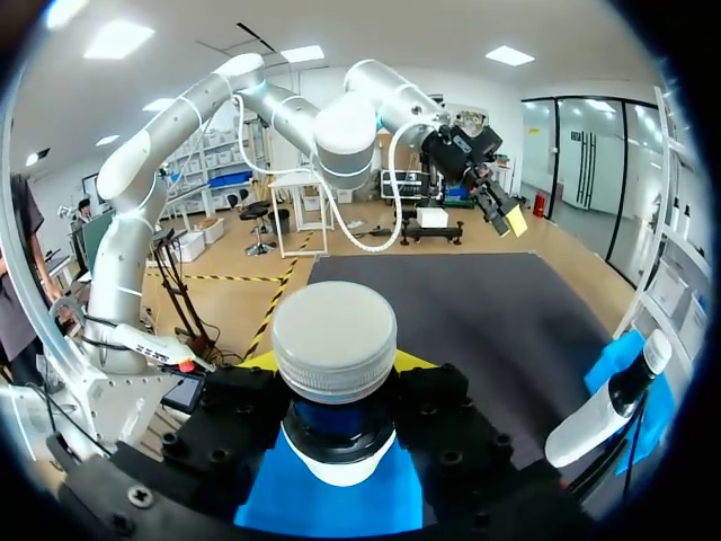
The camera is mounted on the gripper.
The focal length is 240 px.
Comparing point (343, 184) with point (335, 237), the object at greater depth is point (335, 237).
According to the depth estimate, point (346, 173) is 0.39 metres from the camera.
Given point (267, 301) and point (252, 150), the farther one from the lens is point (252, 150).
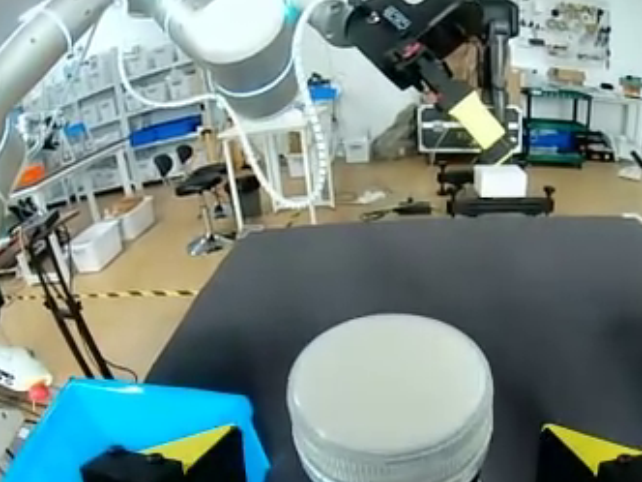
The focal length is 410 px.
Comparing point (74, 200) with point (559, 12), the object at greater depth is point (74, 200).
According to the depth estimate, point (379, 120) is 4.06 metres from the camera.
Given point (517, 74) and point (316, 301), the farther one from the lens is point (517, 74).
